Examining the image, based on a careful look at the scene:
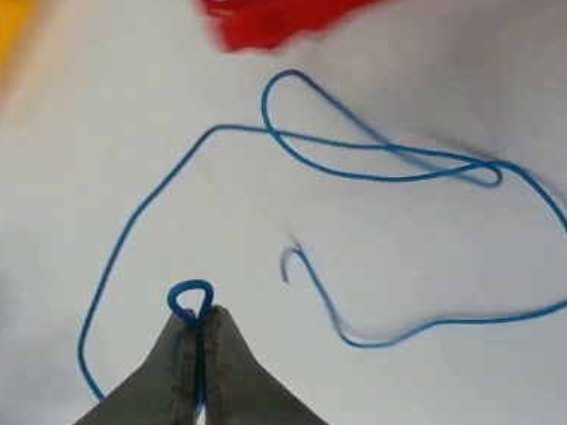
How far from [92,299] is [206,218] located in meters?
0.13

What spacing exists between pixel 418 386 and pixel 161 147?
162mm

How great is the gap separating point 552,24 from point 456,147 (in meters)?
0.05

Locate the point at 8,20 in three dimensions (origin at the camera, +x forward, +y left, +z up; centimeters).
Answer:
(27.7, 12.1, 8.5)

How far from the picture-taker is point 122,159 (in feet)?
1.06

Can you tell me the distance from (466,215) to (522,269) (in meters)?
0.03

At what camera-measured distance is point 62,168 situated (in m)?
0.35

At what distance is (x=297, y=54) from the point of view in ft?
0.82

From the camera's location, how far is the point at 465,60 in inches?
8.72

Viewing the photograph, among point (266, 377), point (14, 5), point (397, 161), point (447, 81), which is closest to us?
point (266, 377)

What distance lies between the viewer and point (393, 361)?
29.8 centimetres

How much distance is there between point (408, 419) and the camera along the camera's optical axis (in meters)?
0.31

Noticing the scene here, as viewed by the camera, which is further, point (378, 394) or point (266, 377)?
point (378, 394)

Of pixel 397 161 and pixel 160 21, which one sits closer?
pixel 397 161

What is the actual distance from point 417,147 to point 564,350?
95 mm

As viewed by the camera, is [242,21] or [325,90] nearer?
[242,21]

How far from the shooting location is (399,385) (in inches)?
11.91

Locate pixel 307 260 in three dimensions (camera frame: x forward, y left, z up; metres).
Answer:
(0.295, -0.010, -0.022)

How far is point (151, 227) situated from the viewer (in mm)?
336

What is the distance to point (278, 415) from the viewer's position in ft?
0.27

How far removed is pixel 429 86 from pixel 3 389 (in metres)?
0.46

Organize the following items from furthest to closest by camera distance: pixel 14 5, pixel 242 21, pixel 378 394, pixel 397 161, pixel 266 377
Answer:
1. pixel 378 394
2. pixel 14 5
3. pixel 397 161
4. pixel 242 21
5. pixel 266 377

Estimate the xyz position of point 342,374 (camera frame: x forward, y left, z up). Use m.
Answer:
(0.317, -0.028, -0.079)
